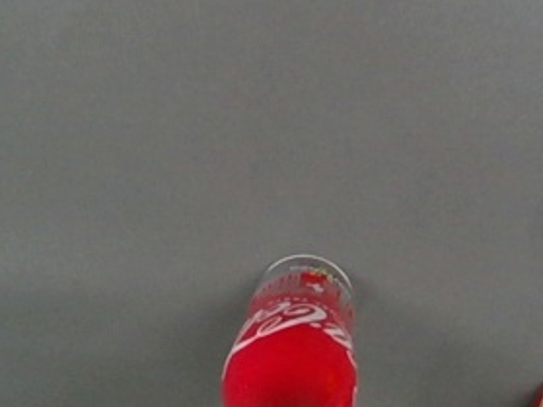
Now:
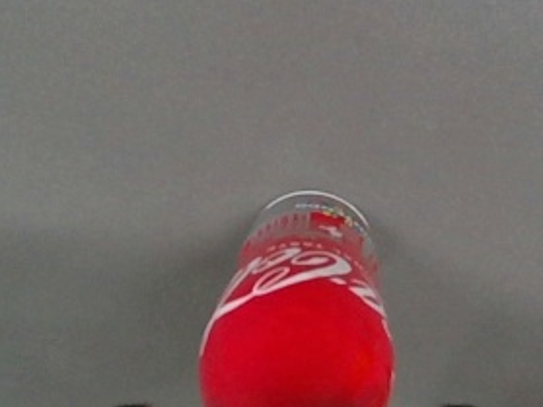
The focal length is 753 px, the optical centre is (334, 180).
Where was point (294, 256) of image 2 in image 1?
[286, 308]
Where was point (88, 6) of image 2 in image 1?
[130, 122]
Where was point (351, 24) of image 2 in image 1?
[327, 127]
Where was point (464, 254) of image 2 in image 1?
[423, 298]
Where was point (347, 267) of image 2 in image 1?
[323, 315]
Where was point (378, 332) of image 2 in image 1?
[343, 359]
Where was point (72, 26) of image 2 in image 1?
[119, 137]
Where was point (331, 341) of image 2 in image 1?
[310, 365]
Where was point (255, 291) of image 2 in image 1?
[258, 334]
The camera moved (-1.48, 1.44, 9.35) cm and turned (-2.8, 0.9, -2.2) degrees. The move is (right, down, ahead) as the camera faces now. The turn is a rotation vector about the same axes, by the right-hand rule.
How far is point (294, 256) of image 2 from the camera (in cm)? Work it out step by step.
Match in image 1: (286, 308)
Lens distortion: small
Without the rotation = (286, 308) rotated by (2.8, -0.9, 2.2) degrees = (270, 268)
Disparity in x = 270 - 294 = -24 px
Pixels from centre = 270 - 334 = -64 px
Depth = (focal length * move right - pixels from centre * move ahead) / disparity = (753 * (-1.48) - (-64) * 9.35) / (-24) = (-1114.44 - (-598.4)) / (-24) = -516.04 / (-24) = 21.5 cm
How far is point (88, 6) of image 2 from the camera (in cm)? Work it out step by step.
Match in image 1: (130, 122)
Lens distortion: small
Without the rotation = (130, 122) rotated by (2.8, -0.9, 2.2) degrees = (119, 76)
Disparity in y = 76 - 6 = 70 px
Pixels from centre = 76 - 180 = -104 px
Depth = (focal length * move down - pixels from centre * move ahead) / disparity = (753 * 1.44 - (-104) * 9.35) / 70 = (1084.32 - (-972.4)) / 70 = 2056.72 / 70 = 29.4 cm
